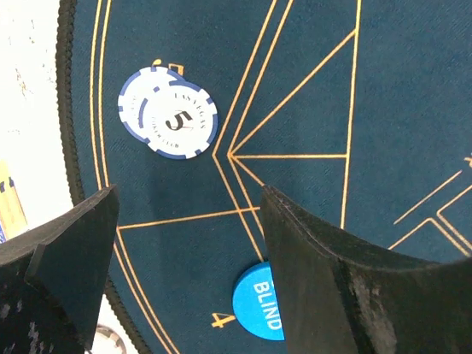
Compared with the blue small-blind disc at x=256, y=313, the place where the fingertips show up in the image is higher.
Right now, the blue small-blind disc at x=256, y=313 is 9.4 cm from the gripper tips.
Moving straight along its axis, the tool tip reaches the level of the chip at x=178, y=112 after 4.2 cm.
